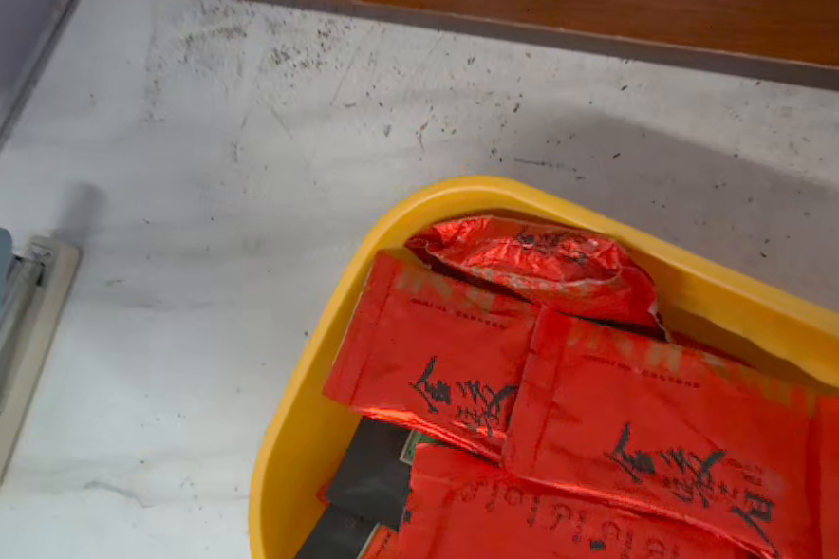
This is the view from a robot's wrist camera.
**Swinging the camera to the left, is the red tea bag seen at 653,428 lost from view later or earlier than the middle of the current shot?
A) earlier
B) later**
A

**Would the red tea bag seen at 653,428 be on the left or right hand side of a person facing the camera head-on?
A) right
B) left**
B

